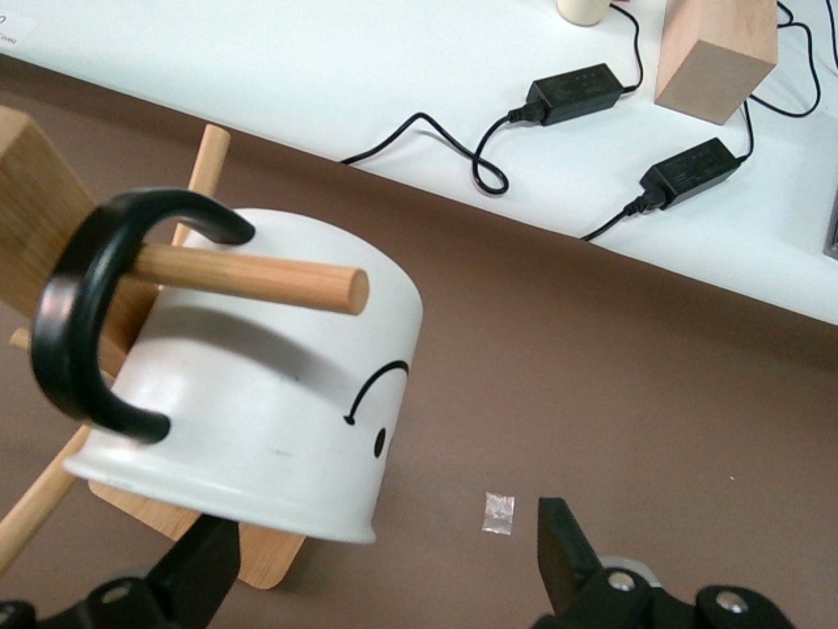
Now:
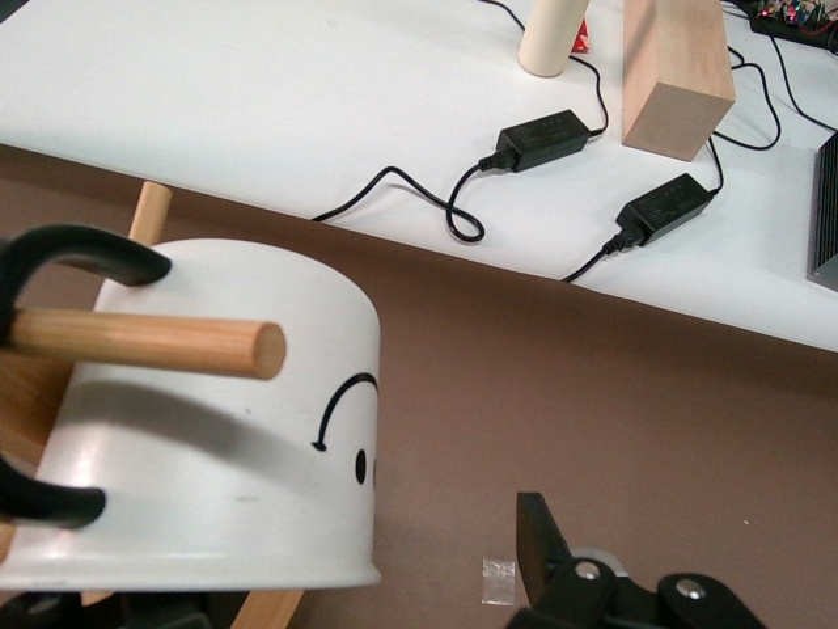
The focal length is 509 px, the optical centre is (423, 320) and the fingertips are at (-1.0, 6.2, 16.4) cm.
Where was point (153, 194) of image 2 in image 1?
[214, 136]
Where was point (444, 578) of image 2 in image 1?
[450, 506]
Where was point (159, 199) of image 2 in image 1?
[218, 141]
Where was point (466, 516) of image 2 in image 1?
[473, 454]
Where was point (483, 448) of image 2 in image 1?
[493, 393]
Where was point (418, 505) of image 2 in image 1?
[430, 439]
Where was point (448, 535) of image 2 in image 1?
[455, 469]
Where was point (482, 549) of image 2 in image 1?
[485, 483]
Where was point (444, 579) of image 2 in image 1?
[450, 507]
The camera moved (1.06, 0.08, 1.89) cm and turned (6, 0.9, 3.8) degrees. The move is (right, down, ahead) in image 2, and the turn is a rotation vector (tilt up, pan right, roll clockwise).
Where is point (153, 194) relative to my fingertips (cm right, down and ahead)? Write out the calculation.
In image 1: (214, 136)
Lens distortion: small
Corrected for the turn = (214, 136) rotated by (-6, -0.9, -3.8) degrees = (201, 207)
Parallax in x = 201 - 153 = 48 px
Pixels from centre = 201 - 423 = -222 px
Depth = (focal length * move right - pixels from centre * move ahead) / parallax = (509 * 1.06 - (-222) * 1.89) / 48 = (539.54 - (-419.58)) / 48 = 959.12 / 48 = 20.0 cm
Right of the camera = (x - centre x) * depth / focal length = (153 - 423) * 20.0 / 509 = -10.6 cm
Down from the camera = (y - centre y) * depth / focal length = (194 - 320) * 20.0 / 509 = -5.0 cm
Offset = (right, down, depth) - fingertips = (-10.6, -5.0, 20.0) - (-1.0, 6.2, 16.4) = (-9.6, -11.2, 3.6) cm
Between the fingers? no
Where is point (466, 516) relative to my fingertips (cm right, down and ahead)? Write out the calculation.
In image 1: (473, 454)
Lens distortion: small
Corrected for the turn = (473, 454) rotated by (-6, -0.9, -3.8) degrees = (477, 509)
Parallax in x = 477 - 466 = 11 px
Pixels from centre = 477 - 423 = 54 px
Depth = (focal length * move right - pixels from centre * move ahead) / parallax = (509 * 1.06 - 54 * 1.89) / 11 = (539.54 - 102.06) / 11 = 437.48 / 11 = 39.8 cm
Right of the camera ≈ 3.4 cm
Down from the camera ≈ 15.5 cm
Offset = (right, down, depth) - fingertips = (3.4, 15.5, 39.8) - (-1.0, 6.2, 16.4) = (4.4, 9.3, 23.4) cm
Between the fingers? no
